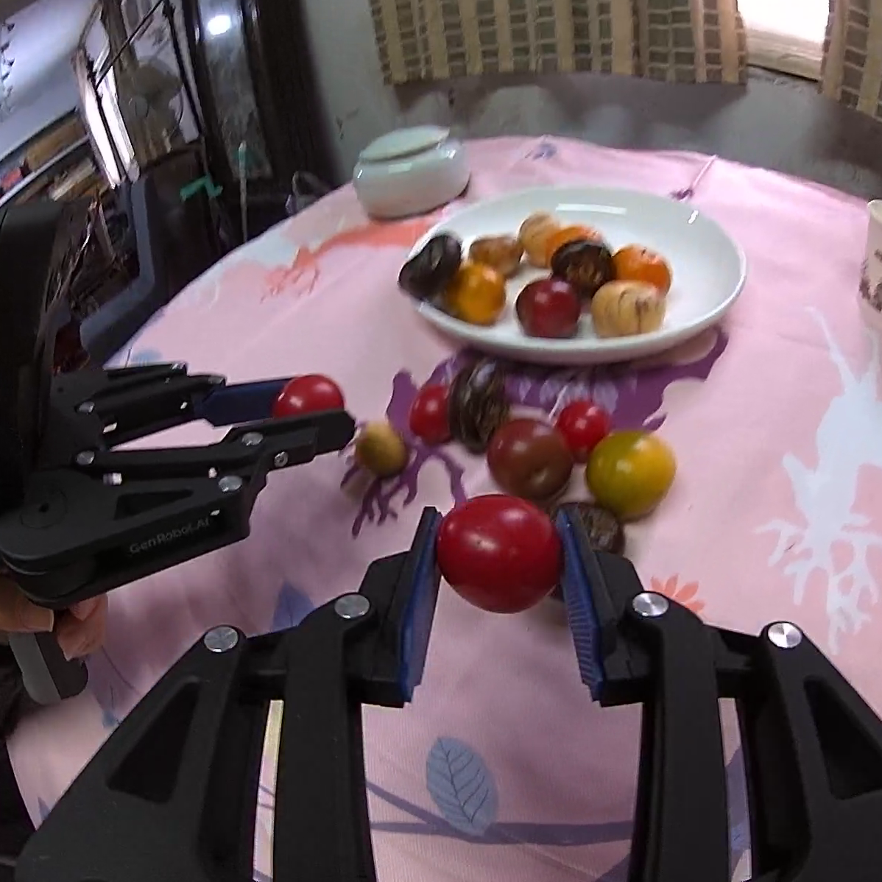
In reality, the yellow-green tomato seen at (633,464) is 3.7 cm wide.
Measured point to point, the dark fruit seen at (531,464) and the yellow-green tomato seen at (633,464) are 4.4 cm apart.
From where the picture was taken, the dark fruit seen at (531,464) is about 19.5 cm away.
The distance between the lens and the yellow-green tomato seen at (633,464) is 18.4 cm.
